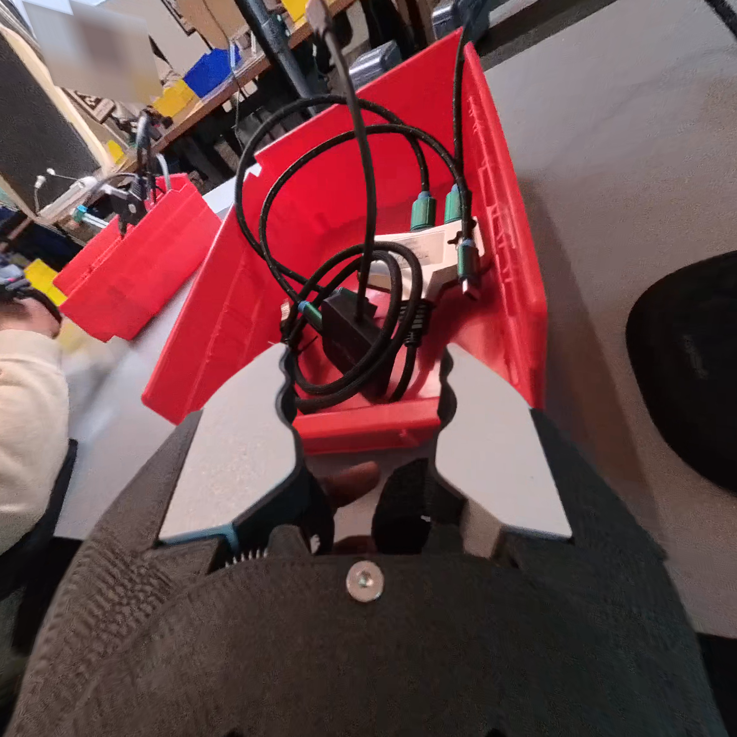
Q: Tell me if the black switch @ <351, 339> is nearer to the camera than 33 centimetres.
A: Yes.
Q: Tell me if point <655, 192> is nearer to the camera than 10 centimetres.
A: No.
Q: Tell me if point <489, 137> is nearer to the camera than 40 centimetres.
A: Yes.
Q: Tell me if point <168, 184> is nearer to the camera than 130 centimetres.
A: Yes.
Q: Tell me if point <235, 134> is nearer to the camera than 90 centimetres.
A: No.
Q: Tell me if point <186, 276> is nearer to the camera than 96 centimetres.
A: Yes.
